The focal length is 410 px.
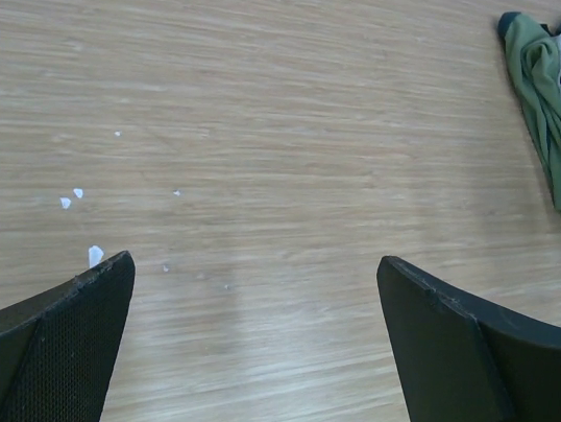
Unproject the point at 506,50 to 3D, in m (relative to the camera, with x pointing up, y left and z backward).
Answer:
(0.186, -0.263, -0.482)

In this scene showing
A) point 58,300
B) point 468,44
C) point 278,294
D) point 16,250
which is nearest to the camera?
point 58,300

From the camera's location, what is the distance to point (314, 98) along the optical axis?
366 millimetres

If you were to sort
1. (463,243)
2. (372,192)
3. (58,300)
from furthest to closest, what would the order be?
1. (463,243)
2. (372,192)
3. (58,300)

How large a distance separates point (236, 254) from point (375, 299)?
12.4cm

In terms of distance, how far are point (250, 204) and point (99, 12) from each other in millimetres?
188

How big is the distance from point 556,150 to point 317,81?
0.29 meters

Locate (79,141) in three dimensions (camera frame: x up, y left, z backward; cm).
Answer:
(4.8, 14.0, -28.0)

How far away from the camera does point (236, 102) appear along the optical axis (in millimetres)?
334

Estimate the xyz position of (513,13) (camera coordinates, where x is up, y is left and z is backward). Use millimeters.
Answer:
(228, -269, -478)

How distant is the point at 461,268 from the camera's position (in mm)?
381

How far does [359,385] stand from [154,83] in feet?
0.92

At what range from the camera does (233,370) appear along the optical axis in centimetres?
28.0

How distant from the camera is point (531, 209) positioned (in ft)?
1.44

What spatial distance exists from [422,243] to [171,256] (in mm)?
222

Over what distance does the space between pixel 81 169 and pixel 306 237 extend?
172 millimetres

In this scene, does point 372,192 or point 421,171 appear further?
point 421,171

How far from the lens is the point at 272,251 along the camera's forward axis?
313mm

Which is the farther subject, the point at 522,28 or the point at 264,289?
the point at 522,28

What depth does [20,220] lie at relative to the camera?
0.25 m

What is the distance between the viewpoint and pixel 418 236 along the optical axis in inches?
14.61

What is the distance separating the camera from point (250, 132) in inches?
13.10

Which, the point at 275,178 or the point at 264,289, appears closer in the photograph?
the point at 264,289
